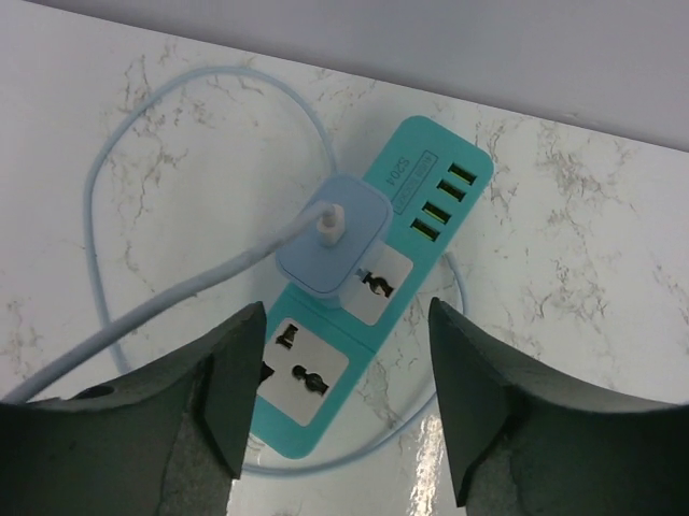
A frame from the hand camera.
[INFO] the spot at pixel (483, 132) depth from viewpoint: 233 millimetres
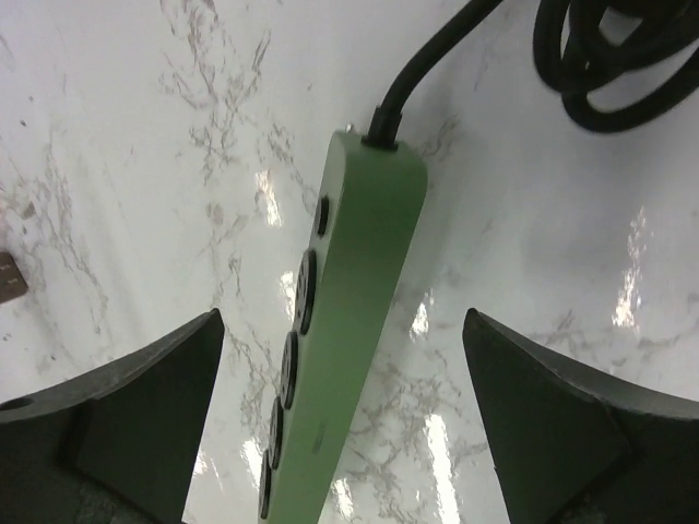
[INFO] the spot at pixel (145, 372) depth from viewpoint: 93 millimetres
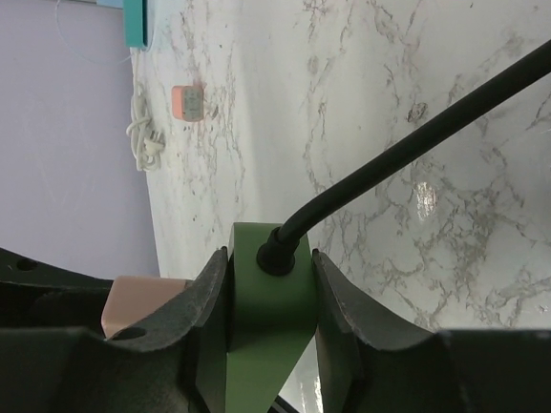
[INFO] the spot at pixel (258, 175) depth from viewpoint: 348 millimetres
